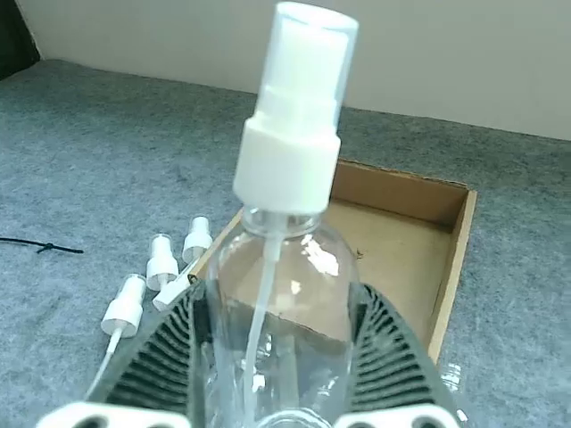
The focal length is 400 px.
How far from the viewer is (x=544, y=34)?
0.36 metres

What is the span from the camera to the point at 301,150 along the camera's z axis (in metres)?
0.09

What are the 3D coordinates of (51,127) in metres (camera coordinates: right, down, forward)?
(-0.299, -0.106, 0.494)

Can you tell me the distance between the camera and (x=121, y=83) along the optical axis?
577 millimetres

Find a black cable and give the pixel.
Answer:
[47, 245]

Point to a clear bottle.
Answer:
(277, 295)

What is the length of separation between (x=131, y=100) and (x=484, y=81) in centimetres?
42.7

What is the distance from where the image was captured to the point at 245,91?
1.761ft

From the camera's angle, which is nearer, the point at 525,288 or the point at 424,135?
the point at 525,288

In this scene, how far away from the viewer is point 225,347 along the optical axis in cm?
11.2

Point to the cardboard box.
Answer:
[401, 232]

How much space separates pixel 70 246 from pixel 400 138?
1.084 ft

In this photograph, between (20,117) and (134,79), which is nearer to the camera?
(20,117)

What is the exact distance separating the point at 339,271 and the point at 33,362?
248mm

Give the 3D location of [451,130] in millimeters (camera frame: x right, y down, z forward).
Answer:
(166, -90, 431)

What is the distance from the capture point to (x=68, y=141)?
467mm

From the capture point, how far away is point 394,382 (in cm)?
8.6

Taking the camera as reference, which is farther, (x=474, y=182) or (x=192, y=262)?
(x=474, y=182)

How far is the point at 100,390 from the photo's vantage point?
0.08 meters

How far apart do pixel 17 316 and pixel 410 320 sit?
274 millimetres
